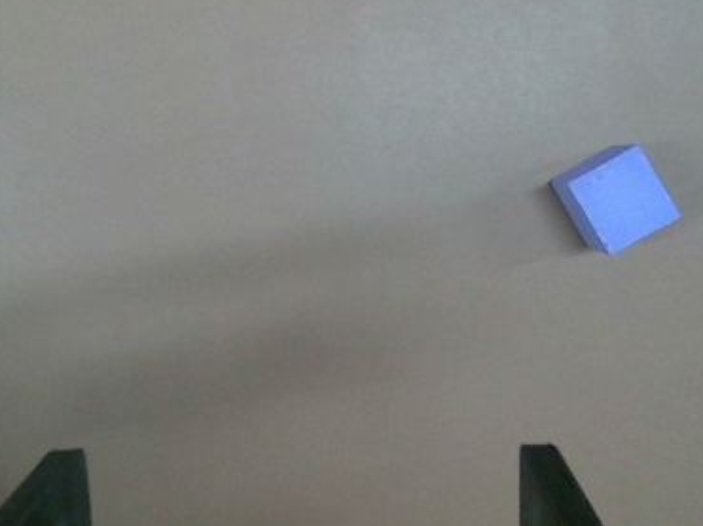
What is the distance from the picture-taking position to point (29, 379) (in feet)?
2.069

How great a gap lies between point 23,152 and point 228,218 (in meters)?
0.179

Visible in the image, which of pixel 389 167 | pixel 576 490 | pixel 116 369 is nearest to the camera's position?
pixel 576 490

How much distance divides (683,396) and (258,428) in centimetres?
34.9

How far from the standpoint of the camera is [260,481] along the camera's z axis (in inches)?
25.03

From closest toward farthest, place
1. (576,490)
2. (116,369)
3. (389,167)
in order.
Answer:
(576,490), (389,167), (116,369)

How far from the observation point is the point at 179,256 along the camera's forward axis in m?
0.606

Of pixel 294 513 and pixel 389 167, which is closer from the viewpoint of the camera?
pixel 389 167

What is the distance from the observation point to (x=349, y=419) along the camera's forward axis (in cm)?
62.3

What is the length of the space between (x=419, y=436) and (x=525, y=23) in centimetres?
34.6

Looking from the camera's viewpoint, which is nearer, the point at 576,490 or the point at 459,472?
the point at 576,490

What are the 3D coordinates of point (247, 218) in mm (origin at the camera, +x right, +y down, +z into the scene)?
(-85, -37, 598)

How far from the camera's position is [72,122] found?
592mm

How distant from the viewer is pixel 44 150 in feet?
1.958

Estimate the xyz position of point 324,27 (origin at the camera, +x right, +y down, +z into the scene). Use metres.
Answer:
(-0.021, -0.188, 0.569)

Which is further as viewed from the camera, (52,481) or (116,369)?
(116,369)

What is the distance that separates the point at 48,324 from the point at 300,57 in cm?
30.7

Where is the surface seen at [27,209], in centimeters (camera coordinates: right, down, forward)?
(-26.9, -4.5, 60.6)

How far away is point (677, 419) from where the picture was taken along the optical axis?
60.9 centimetres

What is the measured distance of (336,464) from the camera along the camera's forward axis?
2.067ft

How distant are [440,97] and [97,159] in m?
0.284

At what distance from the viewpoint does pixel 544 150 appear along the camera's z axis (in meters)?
0.577

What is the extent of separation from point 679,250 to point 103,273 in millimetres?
469
